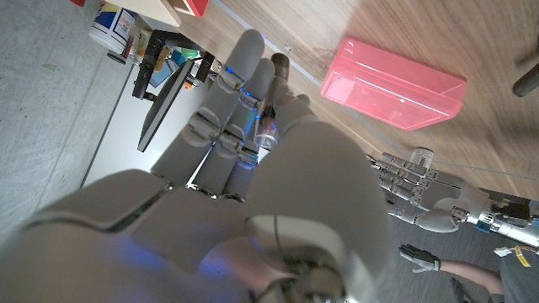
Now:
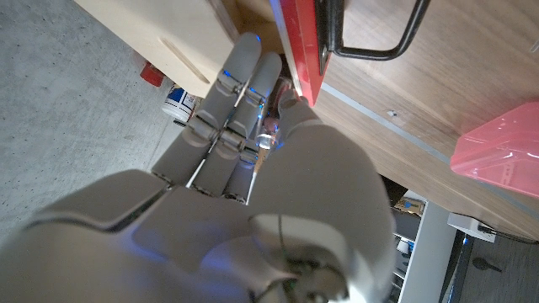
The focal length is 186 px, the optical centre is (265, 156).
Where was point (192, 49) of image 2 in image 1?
out of view
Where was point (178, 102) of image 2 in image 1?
[109, 28]
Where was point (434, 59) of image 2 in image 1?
out of view
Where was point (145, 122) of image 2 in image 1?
[70, 52]
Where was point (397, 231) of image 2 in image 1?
hidden
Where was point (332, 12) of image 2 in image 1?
out of view
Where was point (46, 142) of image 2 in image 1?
out of view
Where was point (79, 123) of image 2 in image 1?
out of view
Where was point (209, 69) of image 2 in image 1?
out of view
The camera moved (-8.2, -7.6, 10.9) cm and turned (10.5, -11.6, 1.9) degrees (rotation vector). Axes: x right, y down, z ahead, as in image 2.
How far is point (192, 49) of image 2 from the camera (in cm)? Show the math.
Same point in image 1: out of view, so can't triangulate
Estimated depth ≈ 14.6 cm
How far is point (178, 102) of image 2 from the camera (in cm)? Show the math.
Same point in image 1: (109, 28)
Lens distortion: small, but non-square pixels can throw off triangulation
Estimated depth ≈ 75.1 cm
